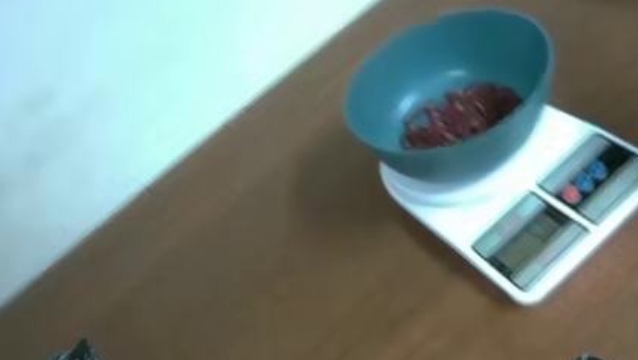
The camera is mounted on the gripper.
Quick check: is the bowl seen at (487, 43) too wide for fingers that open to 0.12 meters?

Yes.

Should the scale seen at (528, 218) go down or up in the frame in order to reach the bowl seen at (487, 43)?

up

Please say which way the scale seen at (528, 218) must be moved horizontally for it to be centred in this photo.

left

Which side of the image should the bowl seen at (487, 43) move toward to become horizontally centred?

left

